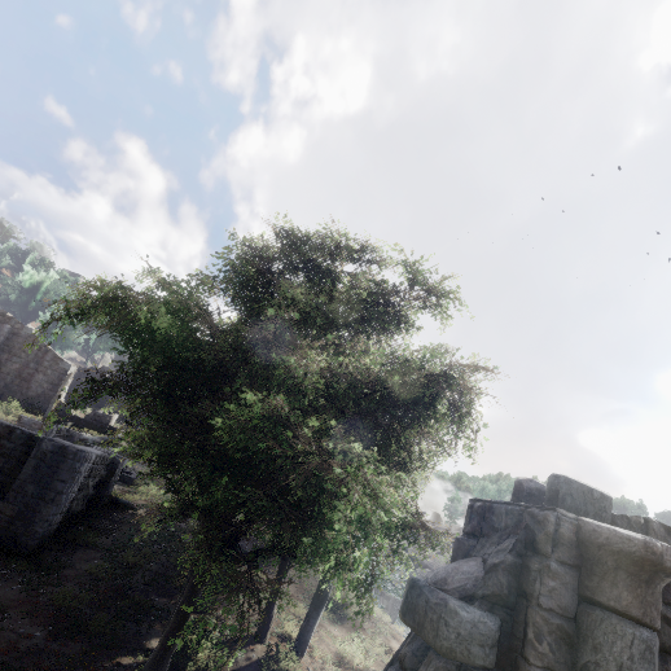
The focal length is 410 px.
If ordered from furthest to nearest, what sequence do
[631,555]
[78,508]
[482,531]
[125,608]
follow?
1. [78,508]
2. [125,608]
3. [482,531]
4. [631,555]

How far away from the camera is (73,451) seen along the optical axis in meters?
12.9

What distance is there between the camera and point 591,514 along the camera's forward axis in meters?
3.49

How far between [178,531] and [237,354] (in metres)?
13.5

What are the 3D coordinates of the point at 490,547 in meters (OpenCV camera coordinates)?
(1.40, 1.93, 3.55)

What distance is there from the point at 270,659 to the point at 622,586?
10217mm

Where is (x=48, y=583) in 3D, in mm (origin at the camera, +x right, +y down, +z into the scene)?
(-7426, 6513, 10574)

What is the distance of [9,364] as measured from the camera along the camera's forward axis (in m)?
31.2

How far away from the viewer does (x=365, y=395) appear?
831 centimetres

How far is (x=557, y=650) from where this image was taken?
9.17 ft

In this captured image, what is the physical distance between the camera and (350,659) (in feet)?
38.0

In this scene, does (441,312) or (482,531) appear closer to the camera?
(482,531)

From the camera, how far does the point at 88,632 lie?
29.8ft

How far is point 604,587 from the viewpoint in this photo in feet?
9.42

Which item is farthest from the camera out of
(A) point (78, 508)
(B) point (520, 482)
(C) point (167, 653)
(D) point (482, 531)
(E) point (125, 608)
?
(A) point (78, 508)

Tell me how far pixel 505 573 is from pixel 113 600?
11.6 meters

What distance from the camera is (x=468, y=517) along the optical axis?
13.7 feet

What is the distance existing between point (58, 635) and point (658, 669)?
1125cm

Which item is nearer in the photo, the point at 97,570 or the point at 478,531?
the point at 478,531

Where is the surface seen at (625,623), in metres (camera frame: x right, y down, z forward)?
(2.06, 2.06, 2.73)

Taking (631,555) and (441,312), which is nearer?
(631,555)

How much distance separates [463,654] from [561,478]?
1.70 m

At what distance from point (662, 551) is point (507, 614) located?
4.05 ft
